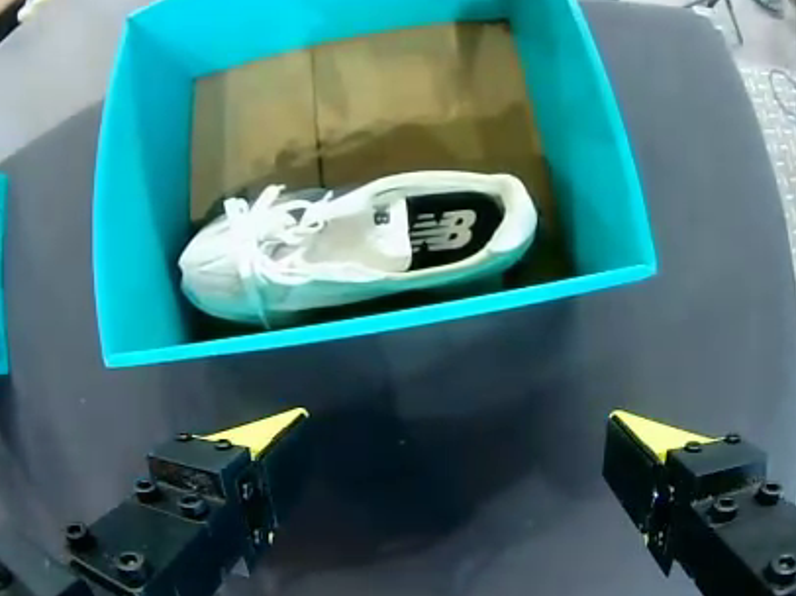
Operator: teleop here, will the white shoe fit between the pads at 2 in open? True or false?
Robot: False.
